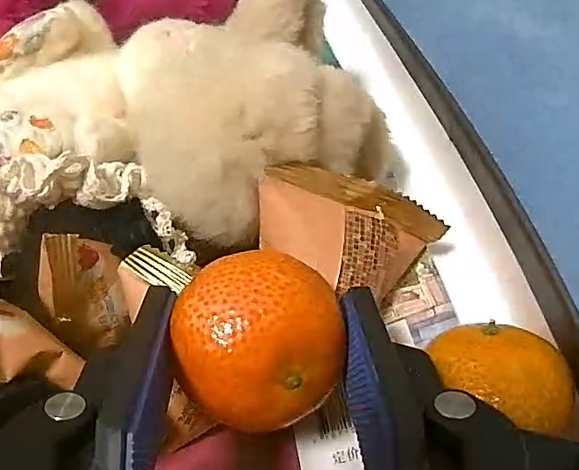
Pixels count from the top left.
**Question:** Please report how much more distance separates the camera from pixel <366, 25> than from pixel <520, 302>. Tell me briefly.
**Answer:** 90 millimeters, approximately.

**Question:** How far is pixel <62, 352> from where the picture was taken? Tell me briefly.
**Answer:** Somewhere near 114 millimeters.

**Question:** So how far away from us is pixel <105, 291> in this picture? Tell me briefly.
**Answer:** Around 144 millimeters.

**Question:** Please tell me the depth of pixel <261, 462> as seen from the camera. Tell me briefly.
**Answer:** Depth: 135 millimeters.

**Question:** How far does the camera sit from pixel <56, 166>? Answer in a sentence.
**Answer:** Pixel <56, 166> sits about 144 millimeters away.

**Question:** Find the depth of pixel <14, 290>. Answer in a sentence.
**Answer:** It's roughly 147 millimeters from the lens.

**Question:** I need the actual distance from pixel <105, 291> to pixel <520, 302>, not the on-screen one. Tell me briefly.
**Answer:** Around 112 millimeters.

